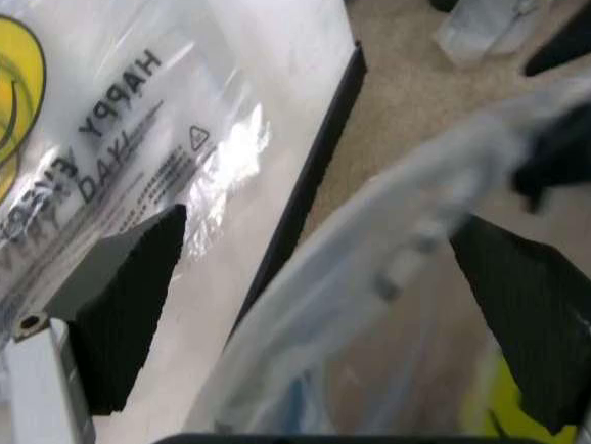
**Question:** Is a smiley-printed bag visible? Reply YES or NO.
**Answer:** YES

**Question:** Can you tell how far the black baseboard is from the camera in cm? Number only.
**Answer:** 55.2

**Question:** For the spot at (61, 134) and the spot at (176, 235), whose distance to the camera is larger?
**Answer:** spot at (61, 134)

